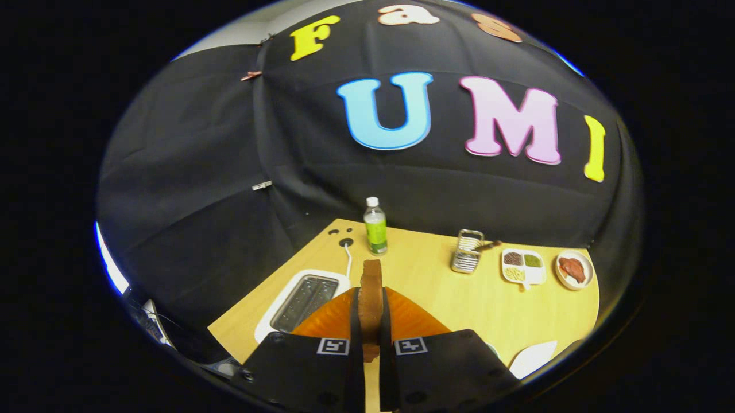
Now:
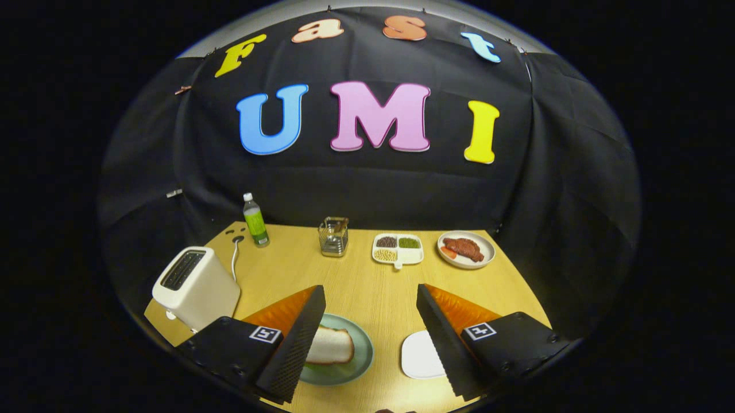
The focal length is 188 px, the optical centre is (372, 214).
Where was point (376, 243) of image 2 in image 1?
[504, 259]
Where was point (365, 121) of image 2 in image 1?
[503, 125]
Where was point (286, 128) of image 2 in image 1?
[411, 121]
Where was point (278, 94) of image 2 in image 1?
[393, 80]
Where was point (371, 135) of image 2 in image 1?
[509, 141]
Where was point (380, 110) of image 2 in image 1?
[517, 115]
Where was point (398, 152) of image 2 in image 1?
[532, 163]
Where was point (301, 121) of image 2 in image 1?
[430, 116]
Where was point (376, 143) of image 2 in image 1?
[514, 151]
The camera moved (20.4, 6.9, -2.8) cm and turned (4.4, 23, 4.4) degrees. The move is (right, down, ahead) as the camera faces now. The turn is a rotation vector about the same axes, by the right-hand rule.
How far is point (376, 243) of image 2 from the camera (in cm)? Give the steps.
Match in image 1: (504, 259)
Lens distortion: too large to triangulate
Estimated depth ≈ 61.0 cm
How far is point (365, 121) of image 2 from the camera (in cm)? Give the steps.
Match in image 1: (503, 125)
Lens distortion: too large to triangulate
Estimated depth ≈ 58.2 cm
